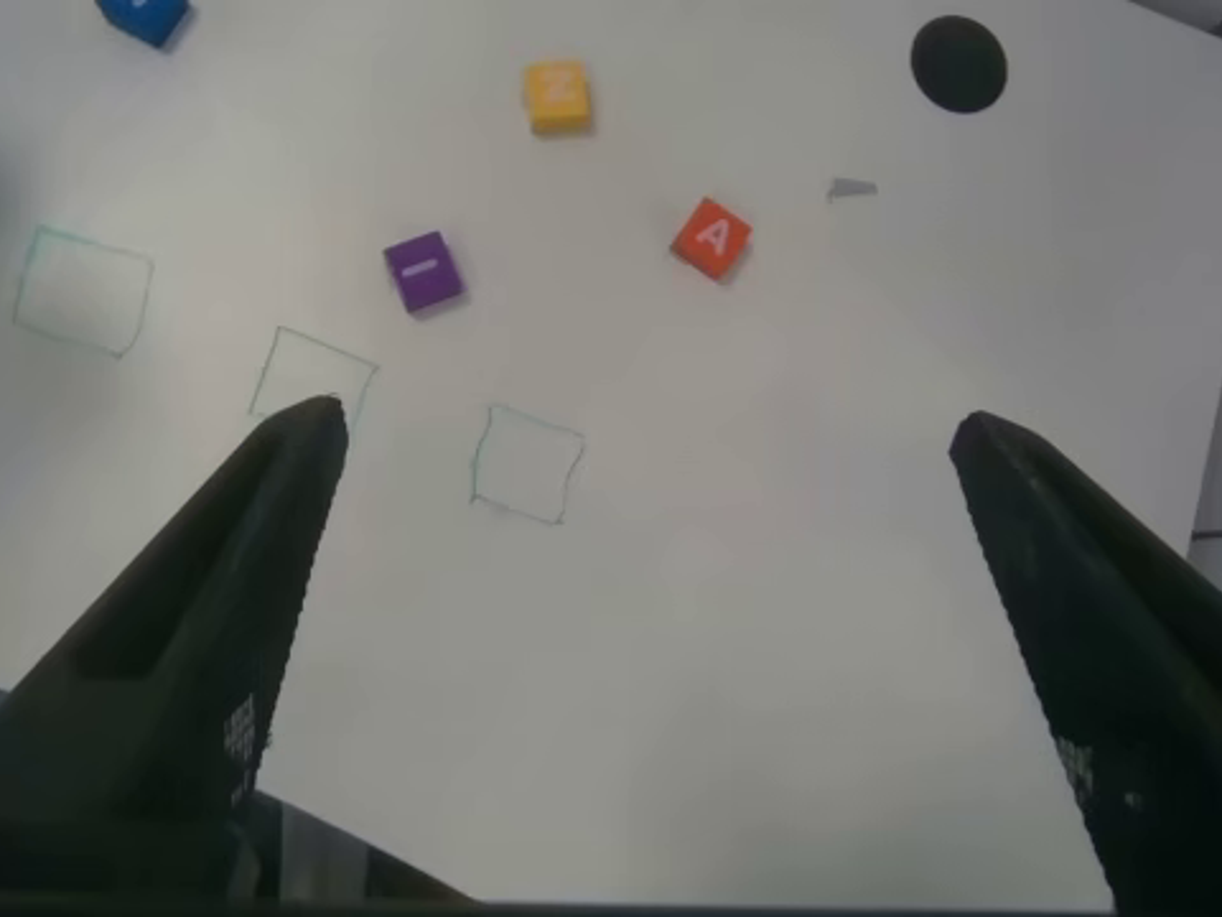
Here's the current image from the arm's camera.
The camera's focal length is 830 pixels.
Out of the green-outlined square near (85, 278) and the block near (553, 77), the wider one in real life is the green-outlined square.
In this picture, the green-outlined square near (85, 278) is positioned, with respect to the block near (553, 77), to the left.
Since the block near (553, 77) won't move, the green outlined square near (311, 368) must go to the right in the image to meet it.
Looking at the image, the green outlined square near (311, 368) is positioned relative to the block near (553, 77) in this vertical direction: down.
